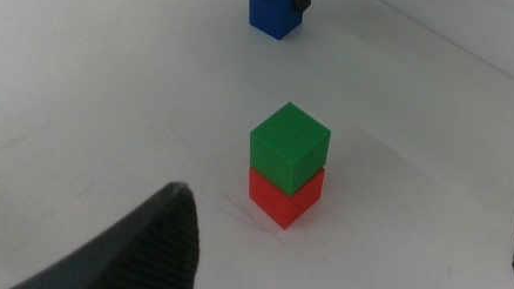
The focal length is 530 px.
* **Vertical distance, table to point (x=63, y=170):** 0.0 centimetres
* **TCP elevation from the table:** 37.0 centimetres
